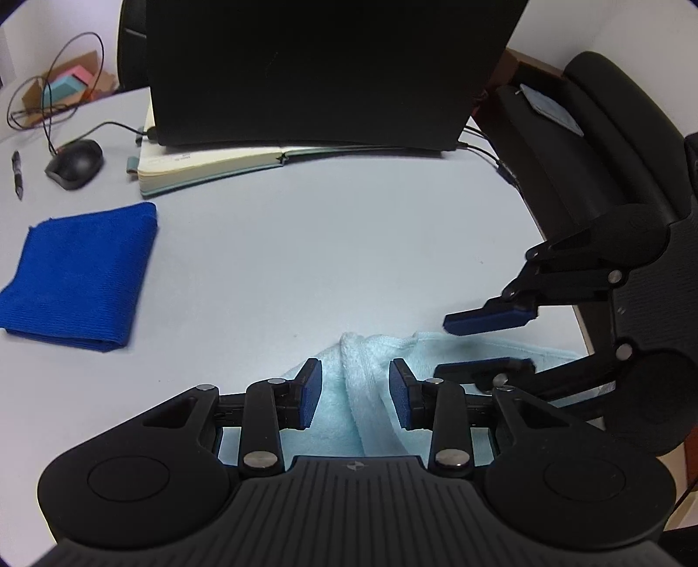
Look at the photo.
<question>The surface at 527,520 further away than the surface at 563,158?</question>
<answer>nope</answer>
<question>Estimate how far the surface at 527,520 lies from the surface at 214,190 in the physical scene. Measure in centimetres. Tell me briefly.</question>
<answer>The distance is about 31.3 cm.</answer>
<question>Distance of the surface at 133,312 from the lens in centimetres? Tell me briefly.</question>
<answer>21.0 cm or so.</answer>
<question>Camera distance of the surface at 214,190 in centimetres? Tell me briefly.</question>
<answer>Its depth is about 27.4 cm.</answer>
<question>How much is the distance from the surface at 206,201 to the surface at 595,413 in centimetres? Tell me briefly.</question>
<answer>My estimate is 31.6 cm.</answer>
